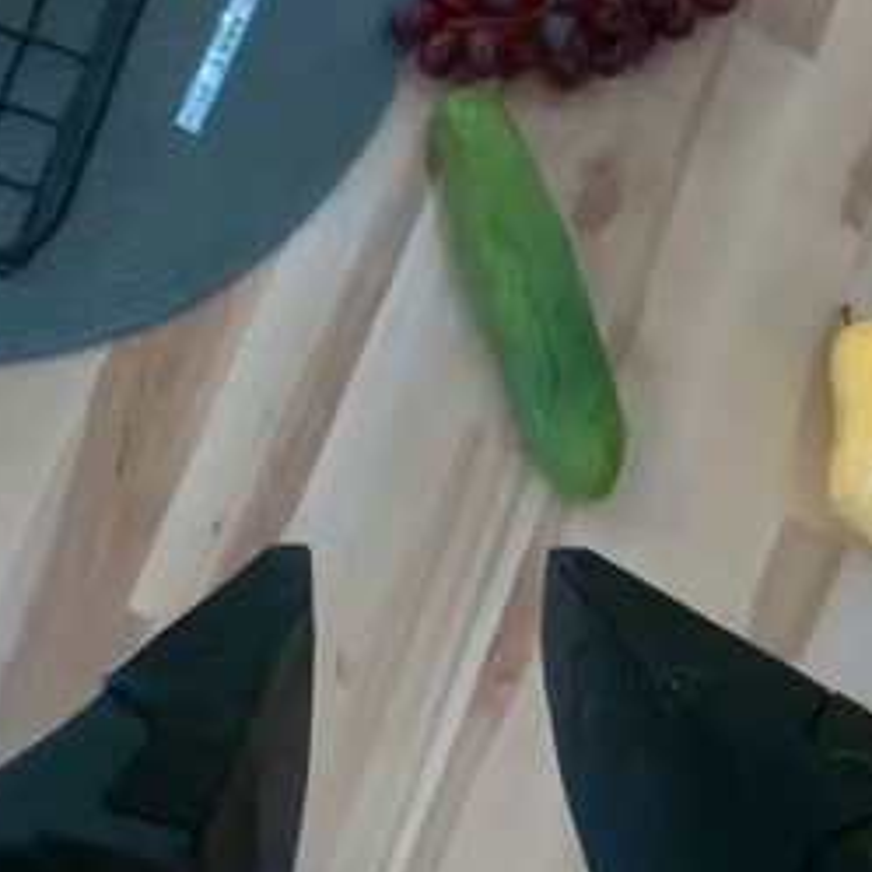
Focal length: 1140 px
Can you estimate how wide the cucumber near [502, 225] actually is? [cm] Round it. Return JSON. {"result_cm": 4}
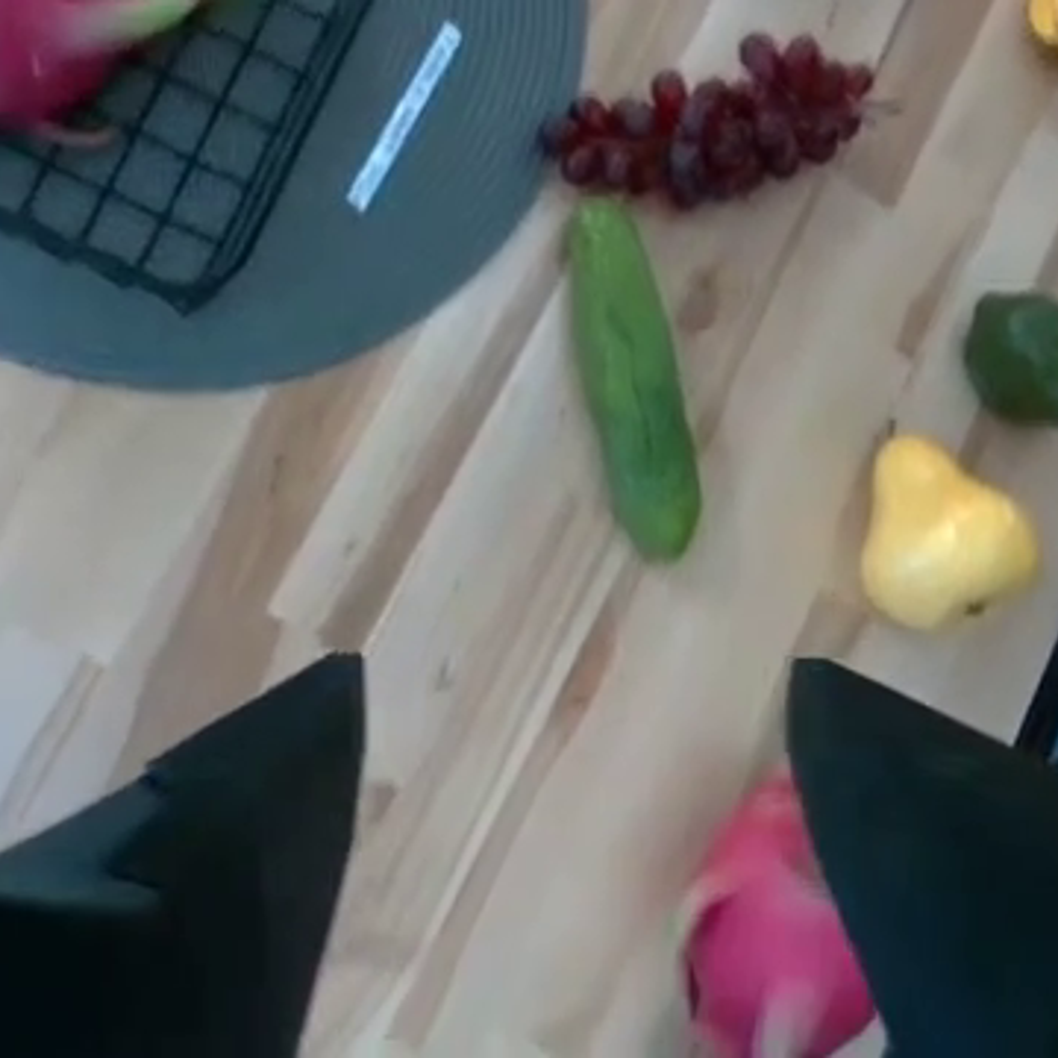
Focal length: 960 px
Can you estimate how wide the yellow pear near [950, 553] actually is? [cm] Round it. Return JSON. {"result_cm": 7}
